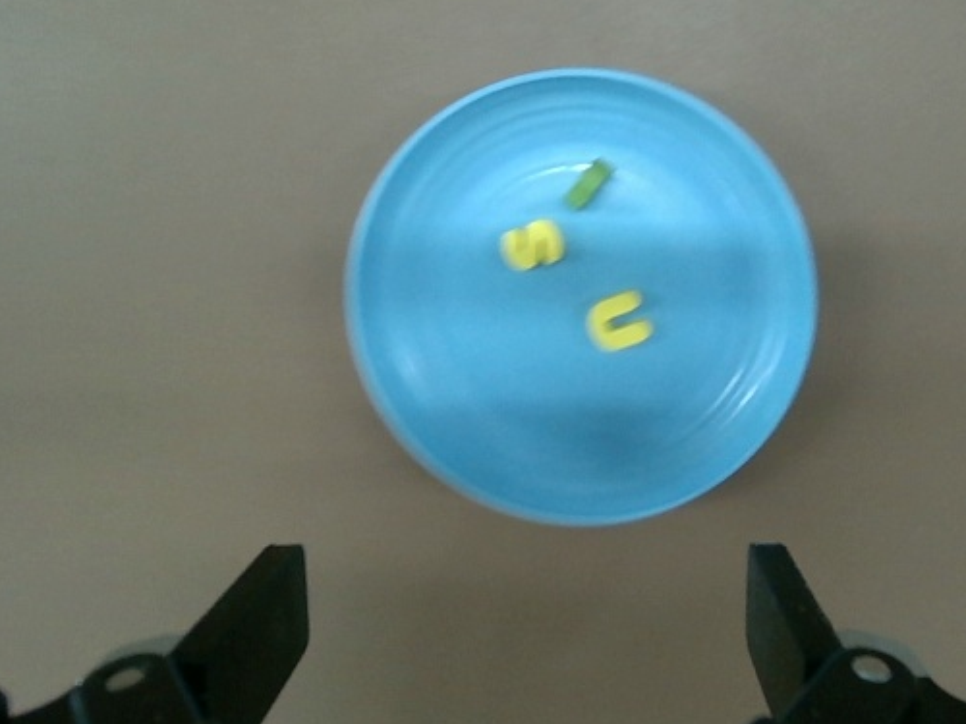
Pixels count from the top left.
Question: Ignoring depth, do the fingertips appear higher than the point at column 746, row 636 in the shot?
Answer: yes

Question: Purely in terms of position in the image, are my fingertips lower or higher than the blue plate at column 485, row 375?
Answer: lower

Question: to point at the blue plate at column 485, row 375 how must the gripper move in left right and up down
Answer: left 3.1 cm / up 0.2 cm

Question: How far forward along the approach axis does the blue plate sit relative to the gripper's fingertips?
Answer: 17.8 cm

